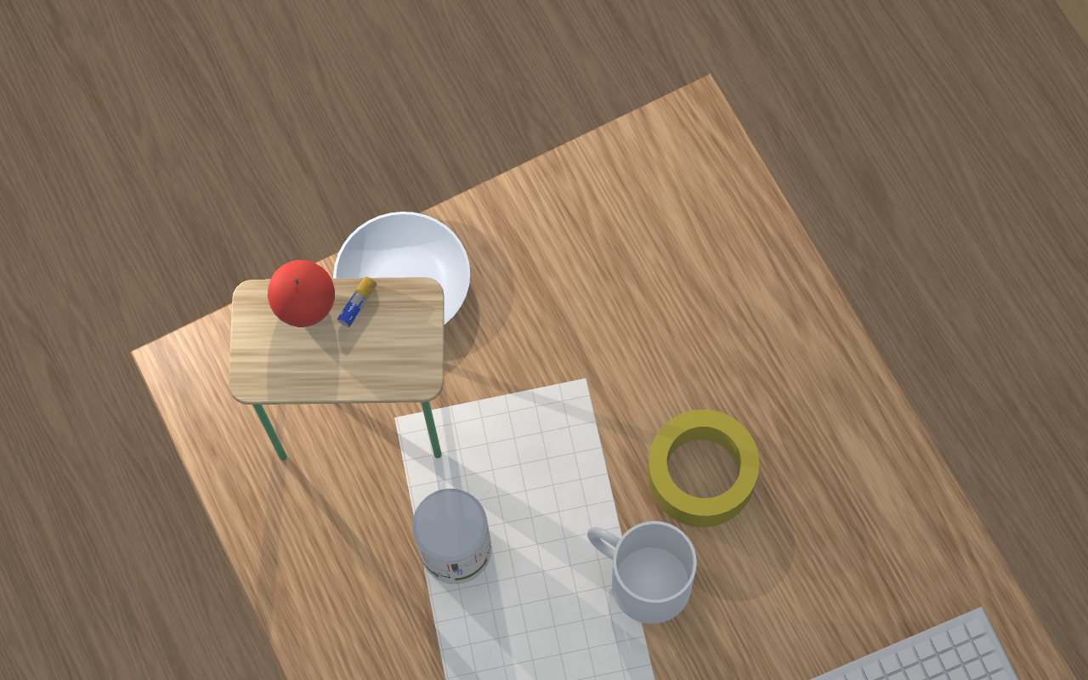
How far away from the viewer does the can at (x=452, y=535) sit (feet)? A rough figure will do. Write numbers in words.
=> seven feet
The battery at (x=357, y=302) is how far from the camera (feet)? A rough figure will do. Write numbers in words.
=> six feet
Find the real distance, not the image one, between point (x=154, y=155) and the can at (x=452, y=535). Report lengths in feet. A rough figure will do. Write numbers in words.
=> five feet
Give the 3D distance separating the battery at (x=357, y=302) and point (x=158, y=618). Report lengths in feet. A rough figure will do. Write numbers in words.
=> four feet
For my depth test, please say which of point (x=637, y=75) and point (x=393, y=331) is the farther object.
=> point (x=637, y=75)
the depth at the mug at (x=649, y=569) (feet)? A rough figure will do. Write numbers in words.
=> seven feet
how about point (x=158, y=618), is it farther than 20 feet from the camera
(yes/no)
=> no
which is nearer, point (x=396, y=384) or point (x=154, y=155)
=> point (x=396, y=384)
